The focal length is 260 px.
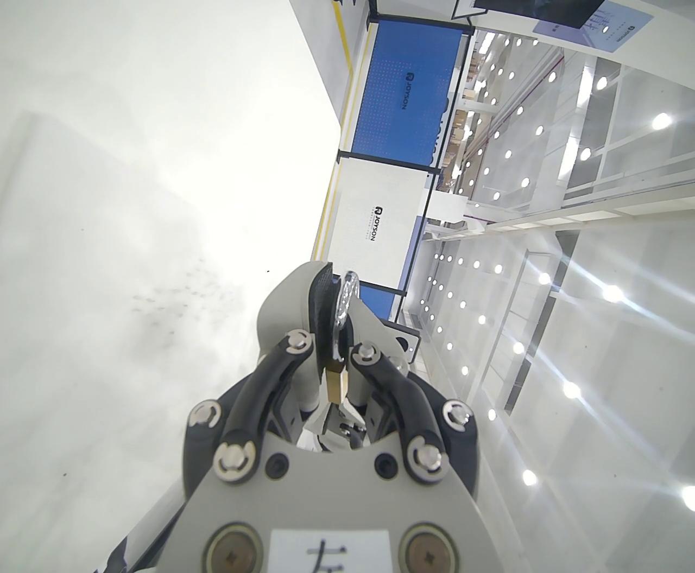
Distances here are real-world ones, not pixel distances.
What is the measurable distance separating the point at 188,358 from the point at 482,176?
7.163 metres

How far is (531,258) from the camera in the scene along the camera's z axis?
457.1cm

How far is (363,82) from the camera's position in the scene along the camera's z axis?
2.758 metres

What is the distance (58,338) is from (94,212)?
0.079 metres

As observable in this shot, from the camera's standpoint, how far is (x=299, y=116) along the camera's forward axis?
0.367 m

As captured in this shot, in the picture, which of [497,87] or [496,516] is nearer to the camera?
[496,516]

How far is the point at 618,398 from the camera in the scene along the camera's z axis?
292.0 centimetres

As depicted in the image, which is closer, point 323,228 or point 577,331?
point 323,228

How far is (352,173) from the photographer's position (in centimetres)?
299.2

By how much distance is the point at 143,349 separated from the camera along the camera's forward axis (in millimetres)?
213

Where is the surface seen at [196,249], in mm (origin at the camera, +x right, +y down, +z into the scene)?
(-134, -35, 243)

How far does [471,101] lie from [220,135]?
7.419 metres

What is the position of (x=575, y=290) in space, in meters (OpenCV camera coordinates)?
(3.512, 0.059, 3.671)

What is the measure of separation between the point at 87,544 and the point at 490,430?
580.9 centimetres

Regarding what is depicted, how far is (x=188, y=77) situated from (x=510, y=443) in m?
5.706

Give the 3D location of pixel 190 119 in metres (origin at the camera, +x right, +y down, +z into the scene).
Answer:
(-0.115, -0.129, 0.194)

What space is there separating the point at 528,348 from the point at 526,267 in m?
1.453

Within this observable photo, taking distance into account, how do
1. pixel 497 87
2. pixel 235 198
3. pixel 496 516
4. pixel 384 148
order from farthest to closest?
pixel 497 87 → pixel 496 516 → pixel 384 148 → pixel 235 198

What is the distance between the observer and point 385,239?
3.053m

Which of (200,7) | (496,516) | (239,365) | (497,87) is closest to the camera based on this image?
(200,7)

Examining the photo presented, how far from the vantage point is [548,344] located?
392.8 cm

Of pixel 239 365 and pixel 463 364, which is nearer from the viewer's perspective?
pixel 239 365

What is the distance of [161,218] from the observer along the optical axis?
196 mm
